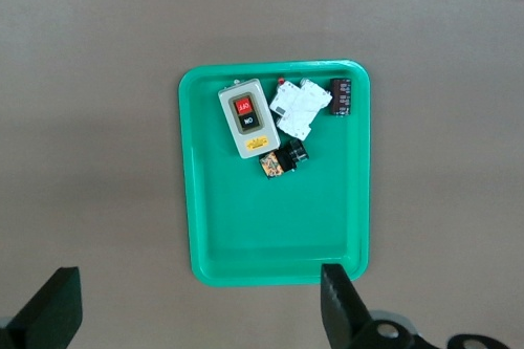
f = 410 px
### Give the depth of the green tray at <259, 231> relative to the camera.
24.6 inches

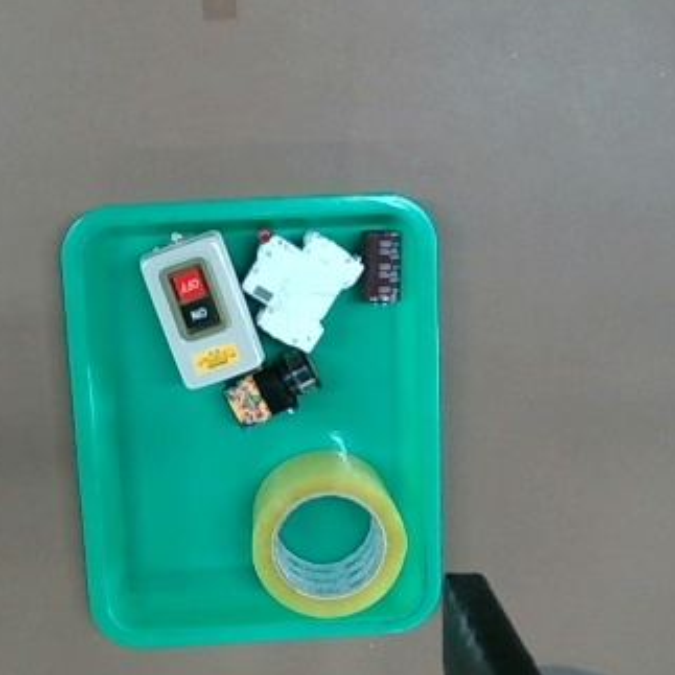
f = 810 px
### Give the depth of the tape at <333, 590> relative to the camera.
23.3 inches

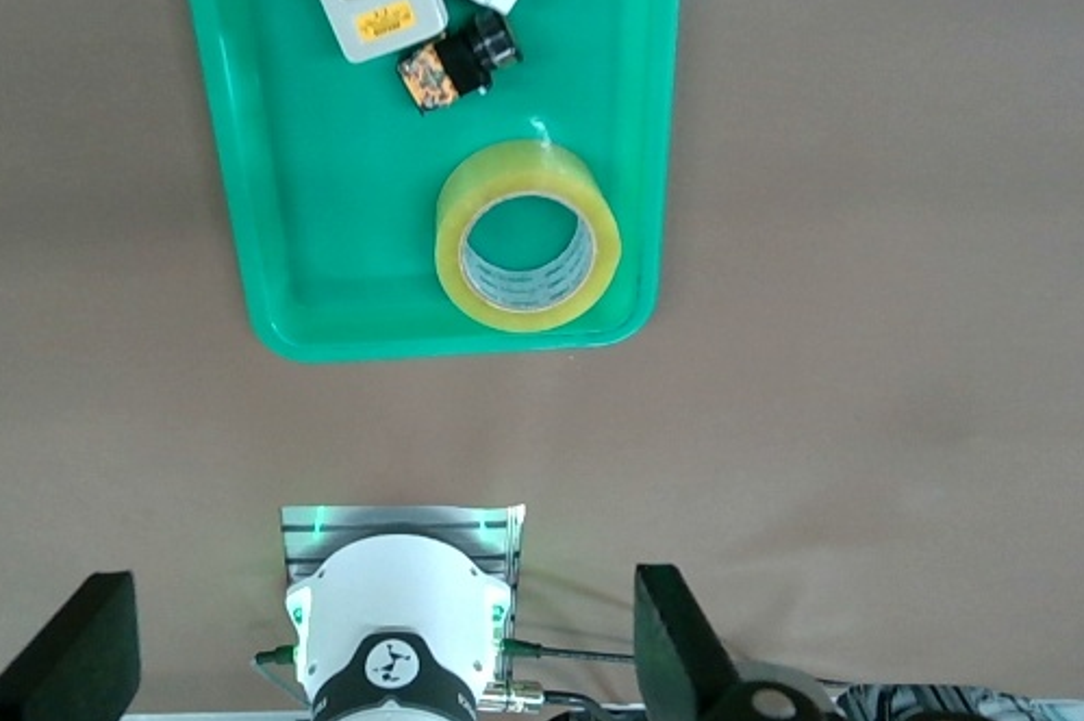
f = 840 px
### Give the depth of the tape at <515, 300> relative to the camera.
21.0 inches

